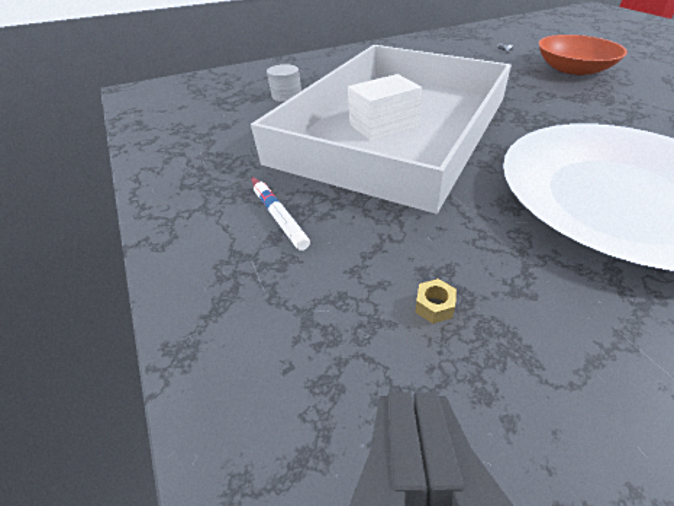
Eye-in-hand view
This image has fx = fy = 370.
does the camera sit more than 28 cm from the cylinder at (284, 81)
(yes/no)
Yes.

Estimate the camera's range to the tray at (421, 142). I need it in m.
About 0.413 m.

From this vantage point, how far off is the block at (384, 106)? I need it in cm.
About 40.4 cm.

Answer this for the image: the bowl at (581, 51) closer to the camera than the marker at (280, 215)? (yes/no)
No.

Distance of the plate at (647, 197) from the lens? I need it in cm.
About 31.3 cm.

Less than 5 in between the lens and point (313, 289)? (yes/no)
No.

